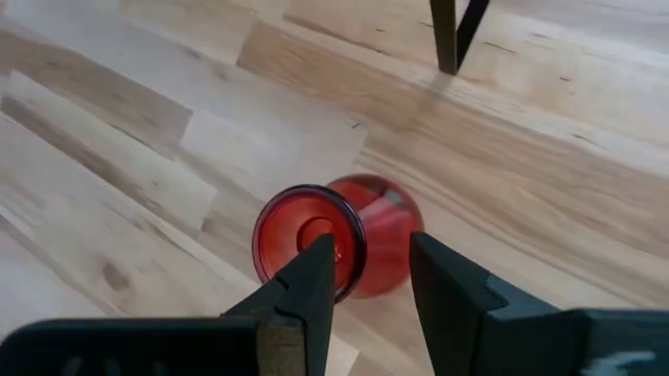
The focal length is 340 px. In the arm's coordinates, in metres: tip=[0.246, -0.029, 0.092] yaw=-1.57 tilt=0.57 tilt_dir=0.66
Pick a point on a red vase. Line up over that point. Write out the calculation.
Red vase: pixel (309, 205)
Going straight down, the gripper lands at: (374, 246)
Gap right in the image ≈ -0.022 m
Gap up in the image ≈ 0.014 m
Image right, in the arm's axes = (cos(yaw), sin(yaw)) = (cos(-1.57), sin(-1.57)) = (0.001, -1.000)
Image up, in the arm's axes = (-sin(yaw), cos(yaw)) = (1.000, 0.001)
Move = gap right * image right + gap up * image up = -0.022 * (0.001, -1.000) + 0.014 * (1.000, 0.001) = (0.014, 0.022) m
Target = tip + move = (0.246, -0.029) + (0.014, 0.022) = (0.260, -0.007) m
Length of the move = sqrt(0.014^2 + 0.022^2) = 0.026 m
Lined up before the move (within 0.02 m)? 0.026 >= 0.02, so no
